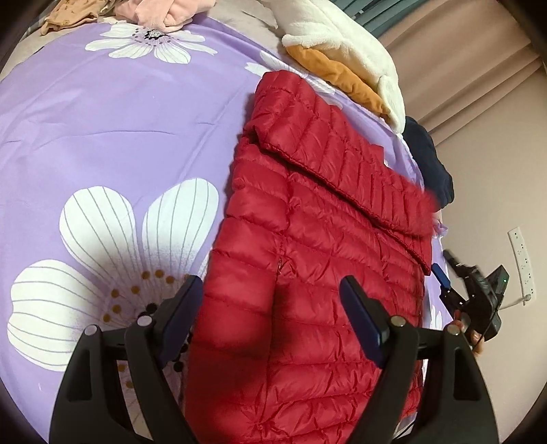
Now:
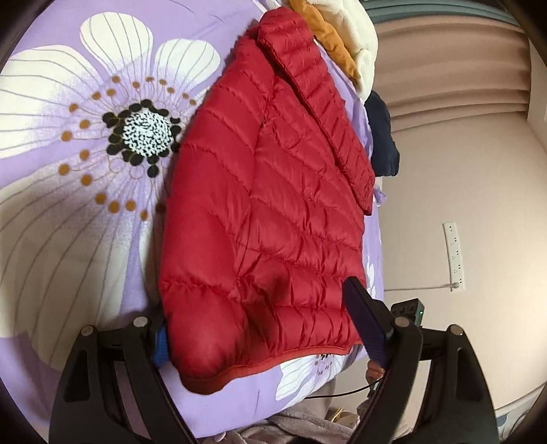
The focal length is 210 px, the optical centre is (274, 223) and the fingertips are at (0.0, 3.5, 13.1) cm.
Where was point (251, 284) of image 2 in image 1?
[272, 427]
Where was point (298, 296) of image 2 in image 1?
[322, 420]
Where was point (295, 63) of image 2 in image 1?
[311, 152]
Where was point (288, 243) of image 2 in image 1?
[314, 384]
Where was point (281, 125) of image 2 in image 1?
[302, 256]
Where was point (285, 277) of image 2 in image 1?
[308, 413]
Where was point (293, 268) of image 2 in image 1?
[318, 402]
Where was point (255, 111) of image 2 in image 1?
[268, 260]
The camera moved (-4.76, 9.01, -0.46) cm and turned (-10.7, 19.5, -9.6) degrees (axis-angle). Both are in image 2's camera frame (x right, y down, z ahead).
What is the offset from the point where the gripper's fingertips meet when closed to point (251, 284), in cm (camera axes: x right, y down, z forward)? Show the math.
In image 1: (272, 427)
Lens distortion: too large to triangulate
Estimated depth: about 11.9 cm
Right of the camera = (x - centre x) * depth / focal length = (251 - 274) * 11.9 / 210 = -1.3 cm
Down from the camera = (y - centre y) * depth / focal length = (284 - 223) * 11.9 / 210 = 3.5 cm
Offset = (right, down, depth) - fingertips = (-1.3, 3.5, 11.9) - (0.0, 3.5, 13.1) = (-1.3, 0.0, -1.2) cm
Between the fingers? yes
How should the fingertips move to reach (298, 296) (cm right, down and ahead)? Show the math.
In image 1: (322, 420)
Lens distortion: too large to triangulate
Estimated depth: about 14.6 cm
Right of the camera: about 1.8 cm
Down from the camera: about 5.4 cm
Offset = (right, down, depth) - fingertips = (1.8, 5.4, 14.6) - (0.0, 3.5, 13.1) = (1.8, 1.9, 1.5) cm
Between the fingers? no
